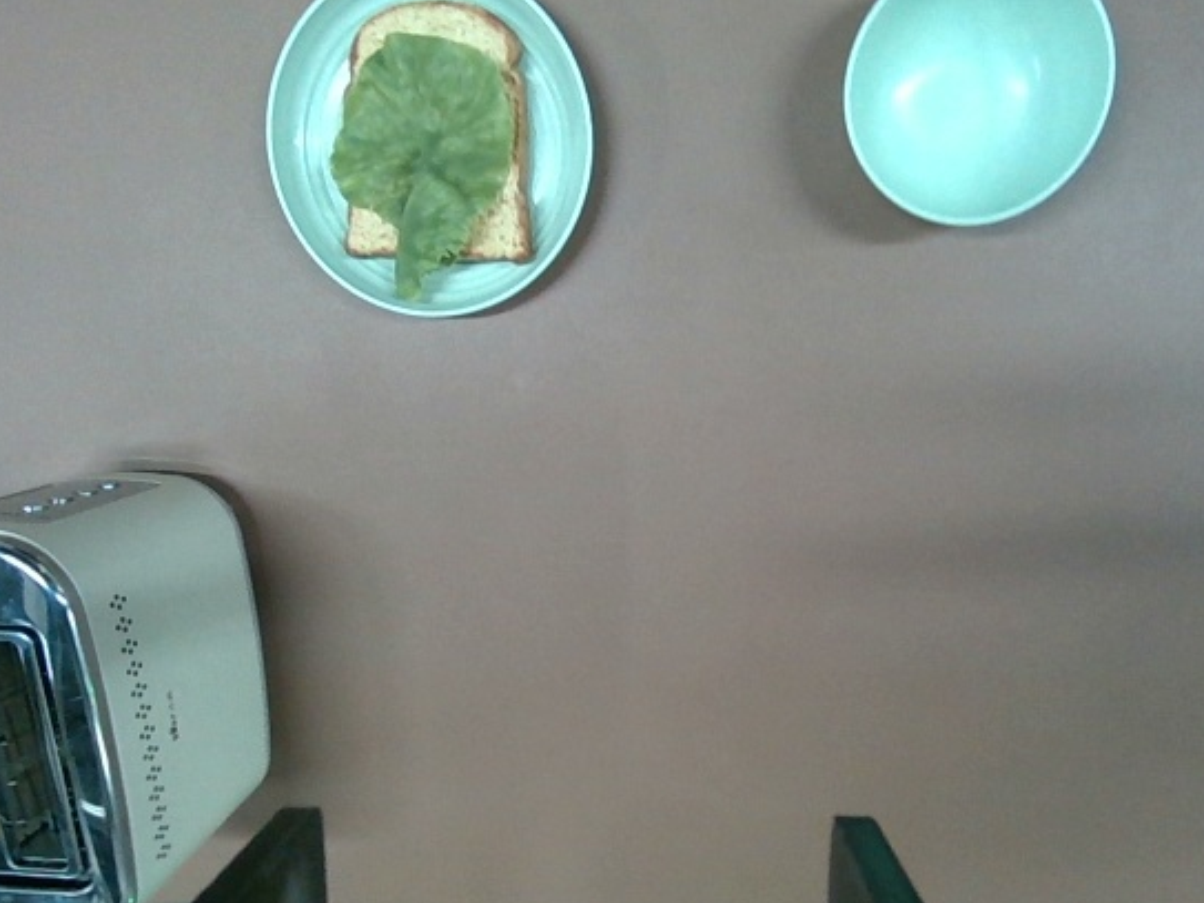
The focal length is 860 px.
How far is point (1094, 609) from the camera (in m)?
0.559
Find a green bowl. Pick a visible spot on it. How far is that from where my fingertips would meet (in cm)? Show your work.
Where the fingertips would meet: pixel (578, 862), depth ≈ 16.4 cm
Green bowl: pixel (976, 96), depth ≈ 48.2 cm
Ahead = object depth − fingertip depth = 48.2 − 16.4 = 31.8 cm
Right of the fingertips ≈ 20.5 cm
Down from the fingertips ≈ -31.1 cm
Distance = √(ahead² + right² + down²) = √(31.8² + 20.5² + (-31.1)²) = 49.0 cm
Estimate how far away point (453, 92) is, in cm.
49.2
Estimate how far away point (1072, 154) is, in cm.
44.9
